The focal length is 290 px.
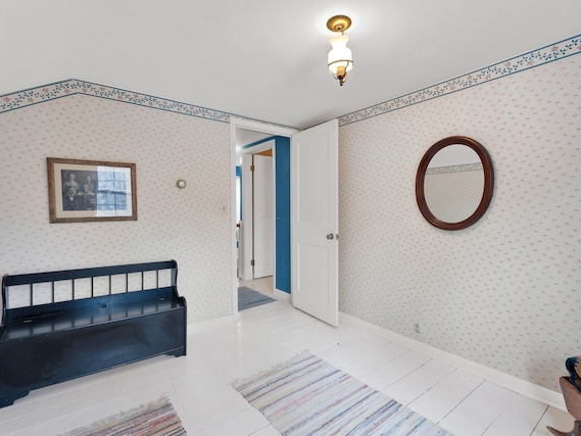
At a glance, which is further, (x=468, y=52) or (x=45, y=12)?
(x=468, y=52)

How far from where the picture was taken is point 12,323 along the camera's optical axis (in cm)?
212

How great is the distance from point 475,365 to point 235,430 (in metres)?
1.81

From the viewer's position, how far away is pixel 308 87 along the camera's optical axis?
7.89ft

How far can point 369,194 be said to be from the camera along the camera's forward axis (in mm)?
2931

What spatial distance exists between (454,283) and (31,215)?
3.30m

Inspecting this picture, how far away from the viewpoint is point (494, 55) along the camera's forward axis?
1889mm

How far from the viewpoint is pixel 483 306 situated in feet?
6.91

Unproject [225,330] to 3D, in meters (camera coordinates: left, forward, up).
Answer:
(0.67, 3.02, -1.17)

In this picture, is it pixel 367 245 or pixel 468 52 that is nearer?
pixel 468 52

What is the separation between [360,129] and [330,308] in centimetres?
195

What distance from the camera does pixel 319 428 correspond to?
5.52ft

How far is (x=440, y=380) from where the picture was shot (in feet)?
6.88

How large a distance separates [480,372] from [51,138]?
373cm

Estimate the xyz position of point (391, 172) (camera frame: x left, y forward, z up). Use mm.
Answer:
(-969, 2704, 438)

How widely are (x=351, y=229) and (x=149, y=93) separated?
2.35 meters

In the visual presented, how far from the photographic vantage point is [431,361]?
7.72 ft

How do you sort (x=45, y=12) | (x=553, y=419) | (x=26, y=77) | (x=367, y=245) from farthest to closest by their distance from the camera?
(x=367, y=245), (x=26, y=77), (x=553, y=419), (x=45, y=12)

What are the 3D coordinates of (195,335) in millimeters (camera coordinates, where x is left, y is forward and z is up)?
(941, 2909, -1173)

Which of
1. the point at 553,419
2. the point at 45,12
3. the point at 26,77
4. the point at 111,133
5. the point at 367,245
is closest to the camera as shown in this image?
the point at 45,12

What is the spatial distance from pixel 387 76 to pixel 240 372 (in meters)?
2.57

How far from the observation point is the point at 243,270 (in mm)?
5095
